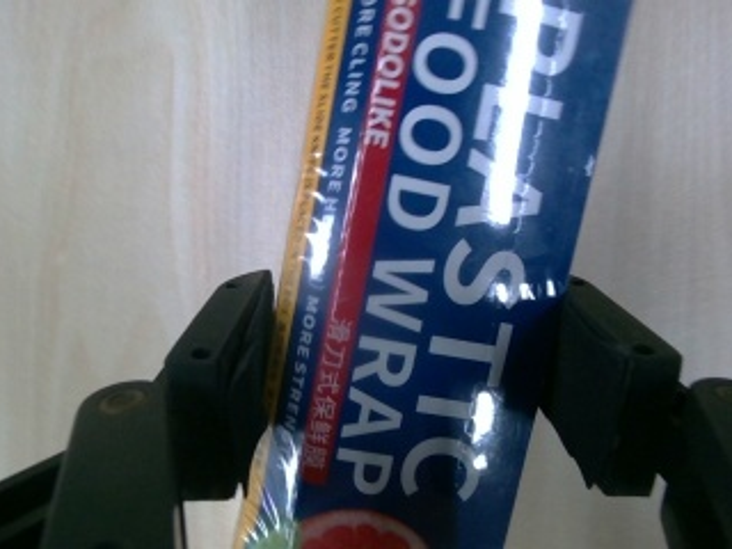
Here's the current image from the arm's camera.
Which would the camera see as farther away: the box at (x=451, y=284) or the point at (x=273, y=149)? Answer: The point at (x=273, y=149).
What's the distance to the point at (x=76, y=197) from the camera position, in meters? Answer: 0.141 meters.
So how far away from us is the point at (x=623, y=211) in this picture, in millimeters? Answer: 142 millimeters.
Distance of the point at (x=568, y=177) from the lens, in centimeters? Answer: 7.4 centimeters.
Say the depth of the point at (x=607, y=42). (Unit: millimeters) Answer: 73 millimeters.
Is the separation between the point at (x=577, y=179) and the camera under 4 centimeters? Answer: No.
